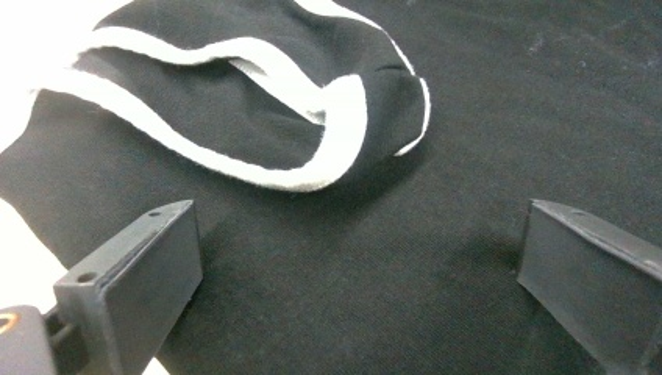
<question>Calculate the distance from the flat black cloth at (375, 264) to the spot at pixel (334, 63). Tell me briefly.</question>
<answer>Roughly 3.0 inches in a straight line.</answer>
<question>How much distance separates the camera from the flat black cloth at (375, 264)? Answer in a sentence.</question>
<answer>I'd estimate 3.6 inches.</answer>
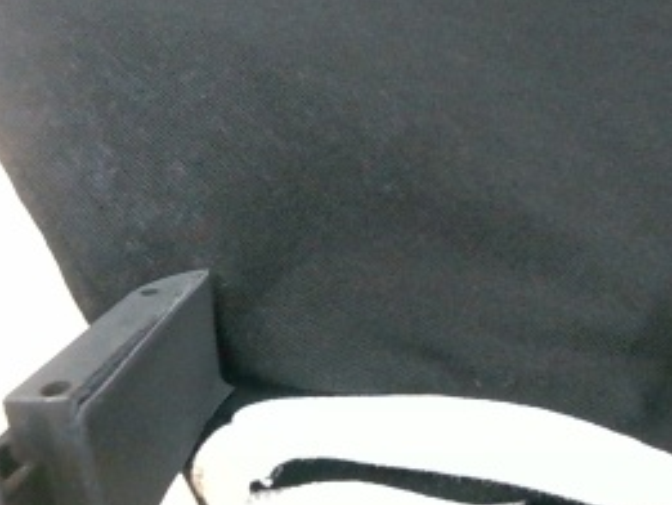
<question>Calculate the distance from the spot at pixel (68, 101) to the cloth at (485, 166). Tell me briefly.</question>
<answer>Roughly 3.6 inches in a straight line.</answer>
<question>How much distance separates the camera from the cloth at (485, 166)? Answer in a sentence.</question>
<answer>I'd estimate 4.6 inches.</answer>
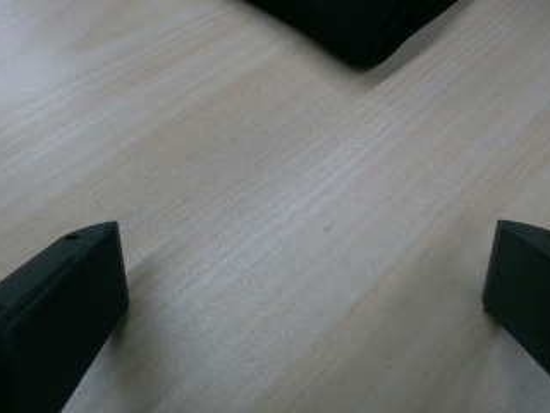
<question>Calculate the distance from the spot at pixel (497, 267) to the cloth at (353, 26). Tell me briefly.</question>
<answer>Roughly 4.1 inches in a straight line.</answer>
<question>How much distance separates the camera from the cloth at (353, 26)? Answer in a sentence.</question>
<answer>I'd estimate 5.7 inches.</answer>
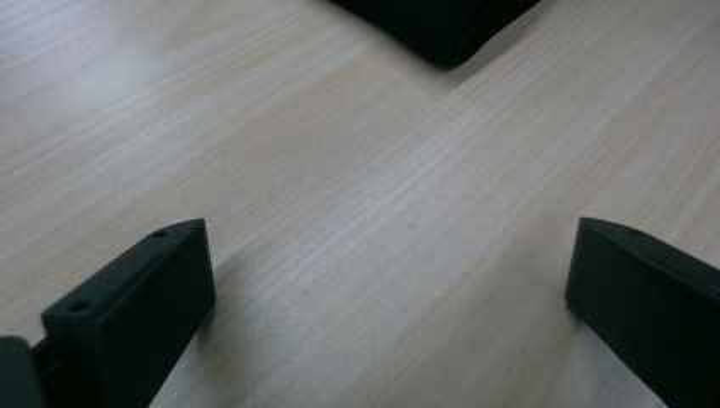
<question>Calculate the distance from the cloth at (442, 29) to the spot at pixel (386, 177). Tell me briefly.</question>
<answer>Roughly 2.6 inches in a straight line.</answer>
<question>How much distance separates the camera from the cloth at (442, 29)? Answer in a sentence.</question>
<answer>I'd estimate 5.6 inches.</answer>
